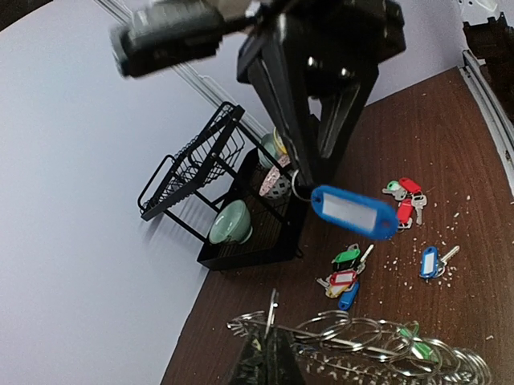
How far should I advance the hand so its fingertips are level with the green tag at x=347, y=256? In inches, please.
10.8
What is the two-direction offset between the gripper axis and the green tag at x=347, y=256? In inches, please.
4.9 right, 6.6 down
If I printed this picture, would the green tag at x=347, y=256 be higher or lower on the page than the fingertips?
higher
